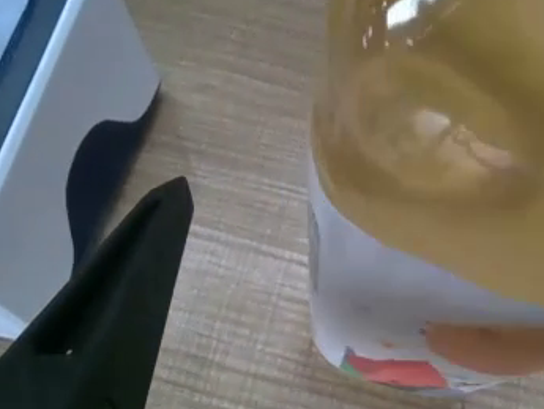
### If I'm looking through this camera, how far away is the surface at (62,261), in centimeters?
The camera is 17.6cm from the surface at (62,261).

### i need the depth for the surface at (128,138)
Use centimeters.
About 20.2cm from the camera.

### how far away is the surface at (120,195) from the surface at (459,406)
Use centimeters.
roughly 14.4cm

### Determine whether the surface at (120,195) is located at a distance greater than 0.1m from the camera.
Yep

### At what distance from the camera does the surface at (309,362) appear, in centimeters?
Close to 17.3cm.

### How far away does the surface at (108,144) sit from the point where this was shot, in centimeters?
19.1cm or so.

